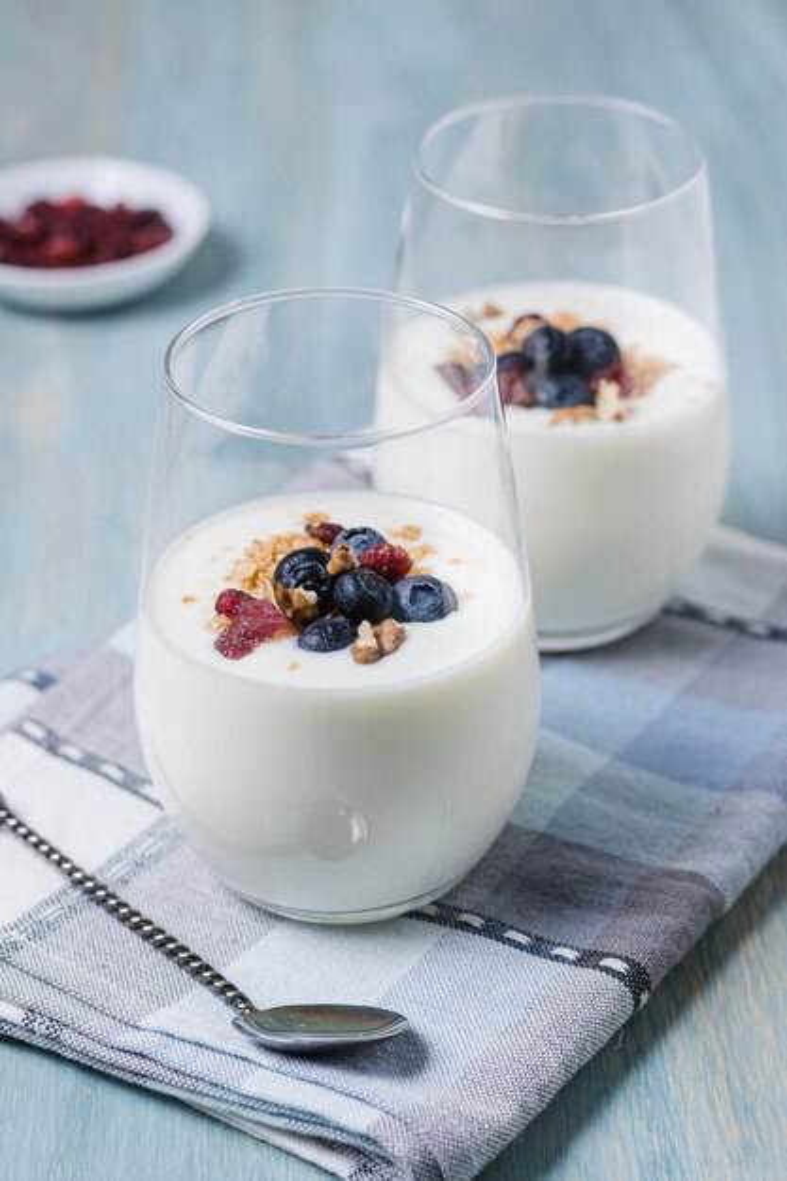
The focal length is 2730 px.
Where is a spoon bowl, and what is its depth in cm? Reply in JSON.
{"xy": [319, 1027], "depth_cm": 54.1}
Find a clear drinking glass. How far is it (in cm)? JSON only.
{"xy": [363, 710], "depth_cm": 53.4}
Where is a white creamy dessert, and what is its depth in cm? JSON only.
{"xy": [336, 721], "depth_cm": 53.5}
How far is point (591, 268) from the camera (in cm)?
68.0
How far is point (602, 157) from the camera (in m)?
0.71
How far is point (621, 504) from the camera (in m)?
0.66
